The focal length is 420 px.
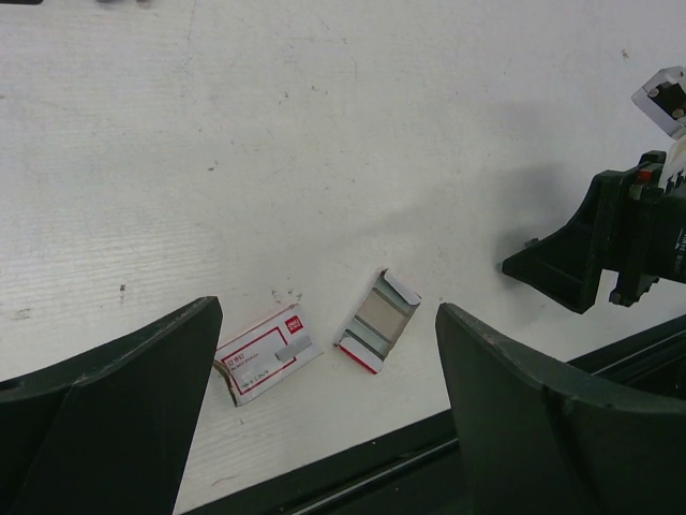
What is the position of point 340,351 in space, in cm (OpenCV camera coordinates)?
(0.0, 6.5, 30.8)

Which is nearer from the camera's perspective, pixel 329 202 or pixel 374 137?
pixel 329 202

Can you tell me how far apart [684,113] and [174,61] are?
1.079 feet

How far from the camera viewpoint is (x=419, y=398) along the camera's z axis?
32.8 centimetres

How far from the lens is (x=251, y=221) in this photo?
0.297 m

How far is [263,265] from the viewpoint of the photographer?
0.969 ft

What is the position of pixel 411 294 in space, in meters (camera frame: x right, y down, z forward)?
(0.055, 0.025, 0.331)

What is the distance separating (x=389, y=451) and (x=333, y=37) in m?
0.332

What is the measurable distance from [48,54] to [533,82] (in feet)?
1.387

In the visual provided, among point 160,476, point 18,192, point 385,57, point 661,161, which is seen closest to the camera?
point 160,476

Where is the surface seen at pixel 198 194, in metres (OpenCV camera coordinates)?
(-0.096, -0.046, 0.285)

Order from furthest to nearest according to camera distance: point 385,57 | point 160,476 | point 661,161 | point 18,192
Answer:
point 385,57
point 661,161
point 18,192
point 160,476

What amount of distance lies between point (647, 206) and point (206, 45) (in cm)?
31.8

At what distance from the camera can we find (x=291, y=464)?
283mm

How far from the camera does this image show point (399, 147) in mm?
355

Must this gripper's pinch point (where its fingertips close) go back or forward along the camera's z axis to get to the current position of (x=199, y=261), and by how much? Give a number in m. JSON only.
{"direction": "forward", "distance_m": 0.130}

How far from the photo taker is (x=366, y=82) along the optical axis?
35.2 cm

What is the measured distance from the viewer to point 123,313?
0.844 feet

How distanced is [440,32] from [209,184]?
0.870ft

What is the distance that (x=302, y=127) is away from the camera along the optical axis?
1.059ft

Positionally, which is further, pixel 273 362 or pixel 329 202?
pixel 329 202

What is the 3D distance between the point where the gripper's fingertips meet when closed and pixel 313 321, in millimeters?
157

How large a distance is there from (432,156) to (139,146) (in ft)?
0.760

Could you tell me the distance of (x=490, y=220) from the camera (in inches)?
15.05

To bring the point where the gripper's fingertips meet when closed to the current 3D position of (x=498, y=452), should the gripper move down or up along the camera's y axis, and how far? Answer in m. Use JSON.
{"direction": "down", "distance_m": 0.023}

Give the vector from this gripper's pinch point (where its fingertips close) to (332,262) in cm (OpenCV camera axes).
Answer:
(-0.1, -1.7, 16.7)

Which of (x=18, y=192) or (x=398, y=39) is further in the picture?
(x=398, y=39)
